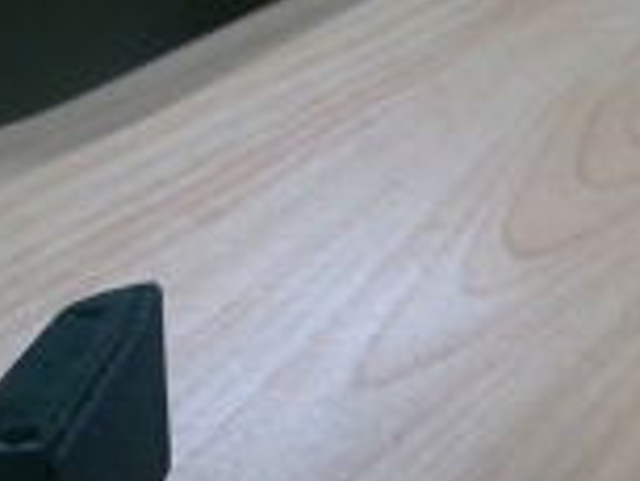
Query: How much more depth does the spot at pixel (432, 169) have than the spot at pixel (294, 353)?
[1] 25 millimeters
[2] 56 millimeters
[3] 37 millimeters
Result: 3
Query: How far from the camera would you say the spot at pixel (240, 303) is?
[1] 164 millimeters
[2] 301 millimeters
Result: 1
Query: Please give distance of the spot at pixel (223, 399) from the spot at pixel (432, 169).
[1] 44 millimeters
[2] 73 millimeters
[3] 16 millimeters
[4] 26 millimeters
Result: 2
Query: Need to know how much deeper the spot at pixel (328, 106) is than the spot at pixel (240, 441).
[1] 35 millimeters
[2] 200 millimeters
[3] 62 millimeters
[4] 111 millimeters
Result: 3
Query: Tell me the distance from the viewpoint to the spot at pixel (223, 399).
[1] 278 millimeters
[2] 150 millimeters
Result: 2
